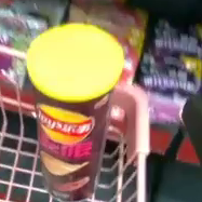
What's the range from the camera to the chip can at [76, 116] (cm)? 27.7 centimeters.
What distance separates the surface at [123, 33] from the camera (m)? 0.724 meters.
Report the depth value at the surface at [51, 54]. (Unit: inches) 10.9 inches.
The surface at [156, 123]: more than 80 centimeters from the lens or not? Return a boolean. False
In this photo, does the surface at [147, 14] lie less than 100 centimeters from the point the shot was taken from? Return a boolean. True
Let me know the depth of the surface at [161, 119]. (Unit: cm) 63.3 centimeters.
